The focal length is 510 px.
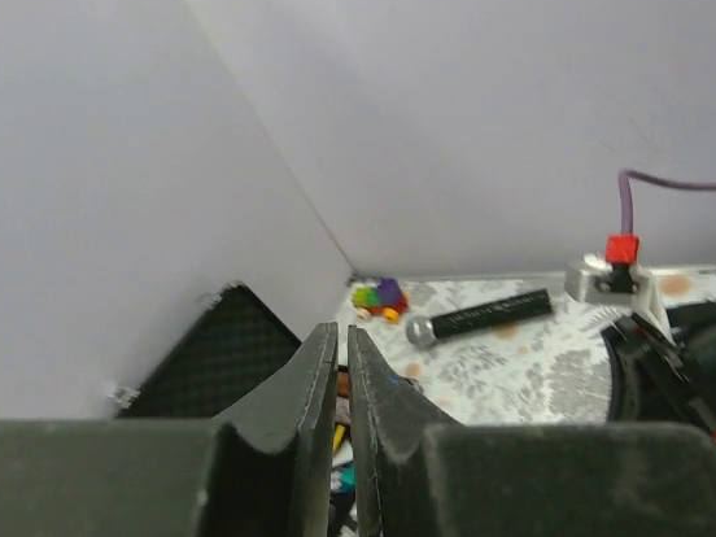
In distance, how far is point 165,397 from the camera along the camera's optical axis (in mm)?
714

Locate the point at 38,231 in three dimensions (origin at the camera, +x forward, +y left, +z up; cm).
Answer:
(62.9, 40.4, 4.7)

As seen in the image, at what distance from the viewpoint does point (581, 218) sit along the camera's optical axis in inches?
31.00

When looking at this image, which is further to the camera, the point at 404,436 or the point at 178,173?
the point at 178,173

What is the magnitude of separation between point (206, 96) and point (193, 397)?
485 millimetres

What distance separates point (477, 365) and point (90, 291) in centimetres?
56.1

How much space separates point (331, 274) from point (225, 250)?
0.268m

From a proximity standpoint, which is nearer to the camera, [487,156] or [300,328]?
[487,156]

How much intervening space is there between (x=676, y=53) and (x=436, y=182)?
0.370 metres

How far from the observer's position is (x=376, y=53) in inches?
29.12

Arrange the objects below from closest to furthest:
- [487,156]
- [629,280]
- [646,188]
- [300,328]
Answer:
[629,280] → [646,188] → [487,156] → [300,328]

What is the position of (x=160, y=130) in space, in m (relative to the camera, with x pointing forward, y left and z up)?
(0.770, 0.302, 0.211)

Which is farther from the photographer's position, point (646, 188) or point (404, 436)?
point (646, 188)

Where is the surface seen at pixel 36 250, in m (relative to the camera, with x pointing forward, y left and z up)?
(0.626, 0.404, 0.022)

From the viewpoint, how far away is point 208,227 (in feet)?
2.715

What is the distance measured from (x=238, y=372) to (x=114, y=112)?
42.6 centimetres

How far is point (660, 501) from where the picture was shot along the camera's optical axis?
0.031m

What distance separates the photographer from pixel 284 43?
792mm

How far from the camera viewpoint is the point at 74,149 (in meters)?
0.669

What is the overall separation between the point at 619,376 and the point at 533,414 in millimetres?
313

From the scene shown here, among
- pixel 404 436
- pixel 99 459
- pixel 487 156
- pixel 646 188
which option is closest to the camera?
pixel 99 459

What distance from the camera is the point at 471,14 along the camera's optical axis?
0.648 metres

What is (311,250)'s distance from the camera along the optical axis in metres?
1.013
